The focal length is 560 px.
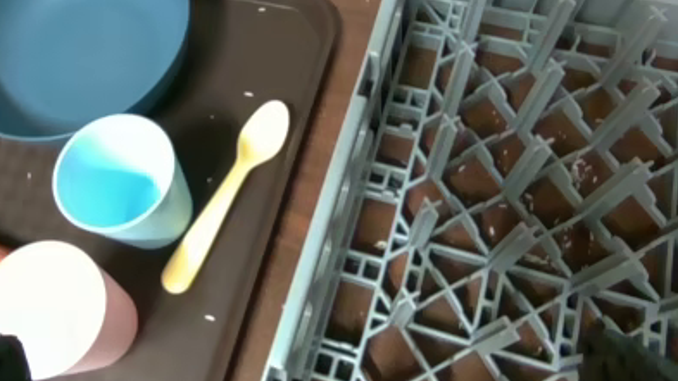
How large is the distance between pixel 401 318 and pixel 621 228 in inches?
6.38

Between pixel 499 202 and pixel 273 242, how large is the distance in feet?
0.525

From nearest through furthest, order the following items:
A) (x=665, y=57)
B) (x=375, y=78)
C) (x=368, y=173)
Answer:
(x=375, y=78) → (x=368, y=173) → (x=665, y=57)

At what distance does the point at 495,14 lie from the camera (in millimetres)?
450

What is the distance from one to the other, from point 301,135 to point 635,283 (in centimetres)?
24.5

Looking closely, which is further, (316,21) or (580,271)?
(316,21)

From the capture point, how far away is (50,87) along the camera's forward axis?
446mm

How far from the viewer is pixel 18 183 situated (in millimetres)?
419

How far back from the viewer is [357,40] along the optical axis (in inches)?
18.01

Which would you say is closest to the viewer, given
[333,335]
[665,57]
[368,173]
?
[333,335]

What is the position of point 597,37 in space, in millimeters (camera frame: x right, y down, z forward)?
(197, -118, 441)

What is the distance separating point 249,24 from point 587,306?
0.331 meters

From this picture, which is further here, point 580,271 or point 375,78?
point 580,271

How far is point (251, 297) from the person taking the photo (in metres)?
0.383

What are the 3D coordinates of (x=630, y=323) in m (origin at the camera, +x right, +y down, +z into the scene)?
(0.181, 0.083, 0.367)

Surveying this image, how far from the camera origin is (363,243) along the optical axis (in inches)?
15.42

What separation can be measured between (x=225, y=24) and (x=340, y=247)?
0.231 metres

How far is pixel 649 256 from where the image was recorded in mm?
381

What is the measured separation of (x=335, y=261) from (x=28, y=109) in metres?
0.287

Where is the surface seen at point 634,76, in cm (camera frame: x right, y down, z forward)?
(21.7, -8.5, 42.9)

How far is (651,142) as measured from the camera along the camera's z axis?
1.347 ft

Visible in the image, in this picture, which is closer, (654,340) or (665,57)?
(654,340)

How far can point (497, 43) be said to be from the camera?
1.442 ft
